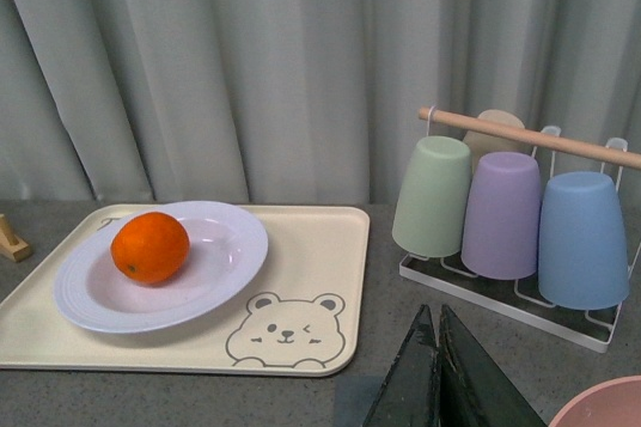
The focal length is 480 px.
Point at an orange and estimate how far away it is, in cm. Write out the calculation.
Position in the image: (150, 246)
Edge pixels: (125, 273), (177, 220)
Size in pixels = √((177 − 125)² + (273 − 220)²) = 74 px
Physical size ≈ 7.6 cm
Depth = focal length × physical size ÷ size in pixels = 480 × 7.6 ÷ 74 = 49.3 cm
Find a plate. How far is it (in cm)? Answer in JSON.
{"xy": [93, 294], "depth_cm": 49.6}
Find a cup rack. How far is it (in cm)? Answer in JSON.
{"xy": [514, 299], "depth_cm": 50.6}
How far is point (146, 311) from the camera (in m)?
0.506
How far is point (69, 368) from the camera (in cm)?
43.8
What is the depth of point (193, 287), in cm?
53.7
